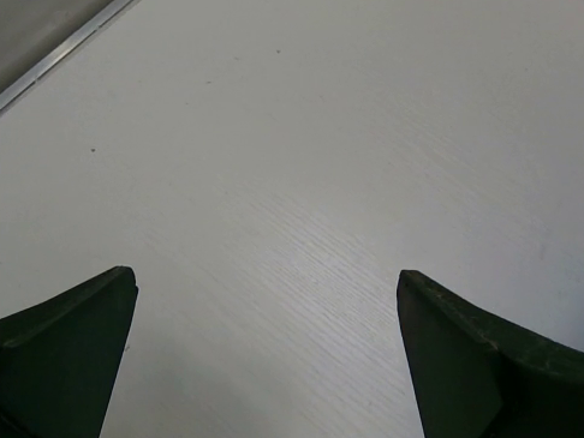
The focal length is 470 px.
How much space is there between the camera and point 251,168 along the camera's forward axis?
34.6 cm

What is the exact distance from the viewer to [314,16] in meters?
0.40

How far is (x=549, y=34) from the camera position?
423 mm

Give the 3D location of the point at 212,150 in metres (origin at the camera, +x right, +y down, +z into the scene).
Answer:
(-0.059, -0.050, 0.346)

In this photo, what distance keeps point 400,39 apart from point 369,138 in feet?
0.33

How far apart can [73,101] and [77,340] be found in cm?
28.4

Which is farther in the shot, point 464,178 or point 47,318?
point 464,178

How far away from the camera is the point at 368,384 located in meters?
0.31

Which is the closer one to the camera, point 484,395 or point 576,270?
point 484,395

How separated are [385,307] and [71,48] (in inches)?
12.05

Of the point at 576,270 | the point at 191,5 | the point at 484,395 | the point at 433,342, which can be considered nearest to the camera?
the point at 484,395

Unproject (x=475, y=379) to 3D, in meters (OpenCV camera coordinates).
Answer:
(0.034, 0.030, 0.088)

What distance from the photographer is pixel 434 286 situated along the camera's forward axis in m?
0.12

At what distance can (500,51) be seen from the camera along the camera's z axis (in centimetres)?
41.0

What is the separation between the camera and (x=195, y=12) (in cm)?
38.1

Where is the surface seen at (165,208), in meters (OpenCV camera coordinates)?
(-0.089, -0.008, 0.328)

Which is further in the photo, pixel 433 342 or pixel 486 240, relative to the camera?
pixel 486 240

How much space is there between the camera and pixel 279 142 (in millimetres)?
356

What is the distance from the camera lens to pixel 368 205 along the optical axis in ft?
1.15

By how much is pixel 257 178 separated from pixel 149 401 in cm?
16.7

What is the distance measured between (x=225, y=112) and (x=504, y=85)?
234mm

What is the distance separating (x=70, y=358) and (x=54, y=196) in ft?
0.81

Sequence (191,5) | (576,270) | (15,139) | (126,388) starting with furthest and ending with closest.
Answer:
(191,5) > (576,270) > (15,139) > (126,388)
